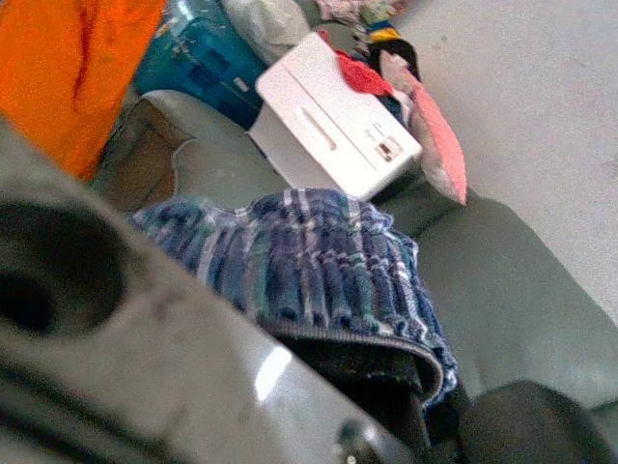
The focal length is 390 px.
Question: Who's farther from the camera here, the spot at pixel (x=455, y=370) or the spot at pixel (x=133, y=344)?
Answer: spot at pixel (x=455, y=370)

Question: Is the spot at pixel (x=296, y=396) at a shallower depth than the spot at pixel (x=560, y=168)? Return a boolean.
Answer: true

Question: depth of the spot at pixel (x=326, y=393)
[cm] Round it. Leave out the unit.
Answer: 6

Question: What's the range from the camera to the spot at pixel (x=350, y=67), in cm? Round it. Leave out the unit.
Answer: 80

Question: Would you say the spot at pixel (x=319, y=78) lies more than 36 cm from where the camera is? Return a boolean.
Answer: true

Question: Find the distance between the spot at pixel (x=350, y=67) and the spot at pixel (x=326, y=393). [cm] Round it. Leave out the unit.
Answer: 82

